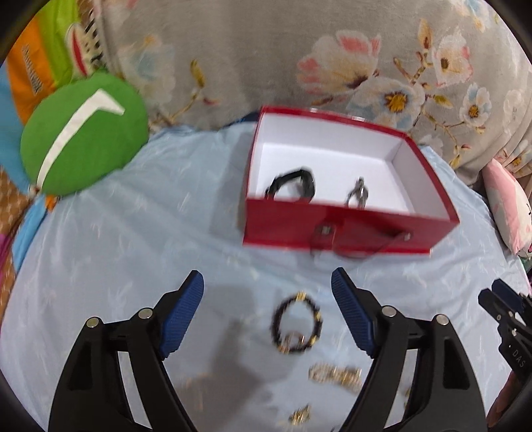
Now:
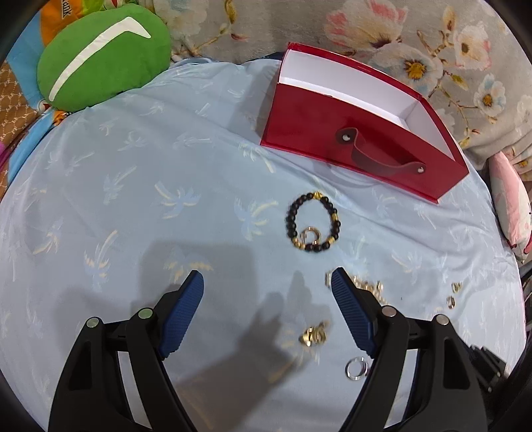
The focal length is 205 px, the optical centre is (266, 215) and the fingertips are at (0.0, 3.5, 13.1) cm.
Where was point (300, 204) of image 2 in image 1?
[284, 310]
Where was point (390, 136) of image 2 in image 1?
[373, 216]
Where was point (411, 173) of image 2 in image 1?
[399, 241]
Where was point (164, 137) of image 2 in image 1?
[152, 246]
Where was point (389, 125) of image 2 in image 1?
[370, 211]
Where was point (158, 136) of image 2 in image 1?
[145, 243]
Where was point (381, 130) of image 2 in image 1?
[361, 216]
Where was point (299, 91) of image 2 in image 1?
[272, 203]
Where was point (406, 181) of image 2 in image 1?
[395, 246]
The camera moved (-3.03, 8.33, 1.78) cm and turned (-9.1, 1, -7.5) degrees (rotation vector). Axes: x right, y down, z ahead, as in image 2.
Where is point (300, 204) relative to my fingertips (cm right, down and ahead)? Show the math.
Same point in image 1: (284, 310)
Lens distortion: too large to triangulate
Depth by eye ~ 20.5 cm
Right of the camera = (x - centre x) * depth / focal length = (300 - 266) * 20.5 / 205 = 3.4 cm
Down from the camera = (y - centre y) * depth / focal length = (204 - 215) * 20.5 / 205 = -1.1 cm
Offset = (right, down, depth) - fingertips = (3.4, -1.1, 20.5) - (0.0, 3.5, 13.1) = (3.4, -4.6, 7.4) cm
Between the fingers? no
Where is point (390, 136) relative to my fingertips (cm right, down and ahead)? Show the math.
Same point in image 1: (373, 216)
Lens distortion: too large to triangulate
Depth by eye ~ 20.1 cm
Right of the camera ~ 15.1 cm
Down from the camera ~ -9.6 cm
Offset = (right, down, depth) - fingertips = (15.1, -9.6, 20.1) - (0.0, 3.5, 13.1) = (15.1, -13.1, 7.0) cm
Between the fingers? no
